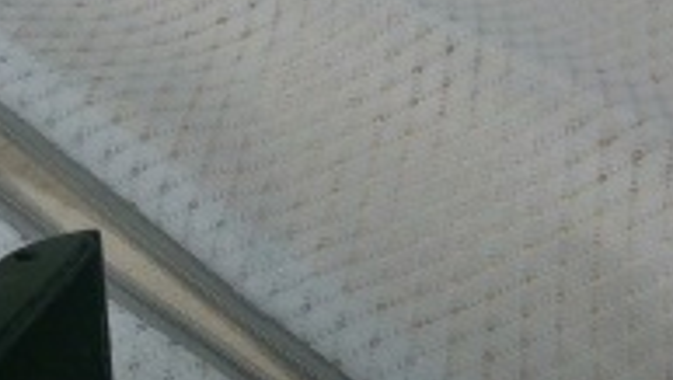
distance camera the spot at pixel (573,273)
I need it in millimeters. 137 mm or so.
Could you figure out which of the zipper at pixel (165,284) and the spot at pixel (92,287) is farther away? The zipper at pixel (165,284) is further.
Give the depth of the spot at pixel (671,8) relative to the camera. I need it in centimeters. Estimated at 17.0 cm.
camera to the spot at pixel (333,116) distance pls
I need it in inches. Depth: 6.1 in.
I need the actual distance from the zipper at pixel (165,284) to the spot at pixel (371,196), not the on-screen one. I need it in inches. 1.6 in or so.
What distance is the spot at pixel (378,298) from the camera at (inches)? I'd say 5.3 in.
